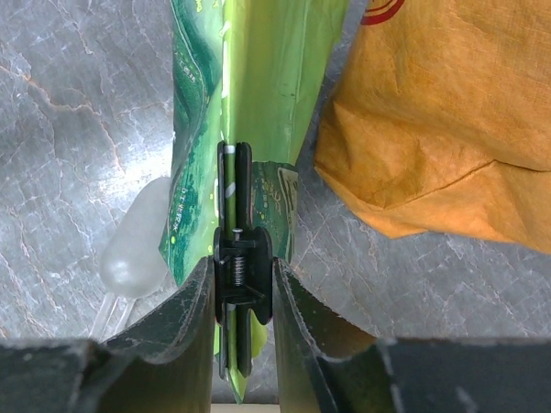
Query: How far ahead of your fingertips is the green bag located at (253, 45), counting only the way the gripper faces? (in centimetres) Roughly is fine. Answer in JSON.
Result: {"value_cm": 8}
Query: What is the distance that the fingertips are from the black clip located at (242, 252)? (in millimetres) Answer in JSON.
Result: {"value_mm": 6}
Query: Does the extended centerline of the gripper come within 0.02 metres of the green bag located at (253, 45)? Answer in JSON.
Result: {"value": false}
